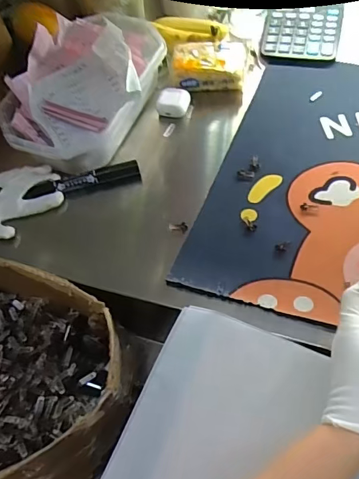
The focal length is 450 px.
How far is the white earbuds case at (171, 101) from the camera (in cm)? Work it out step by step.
Opposite edges: (156, 103), (190, 103)
Actual size ≈ 5.1 cm
Size in pixels = 190 - 156 = 34 px
Depth = focal length * actual size / size in pixels = 450 * 5.1 / 34 = 67.5 cm
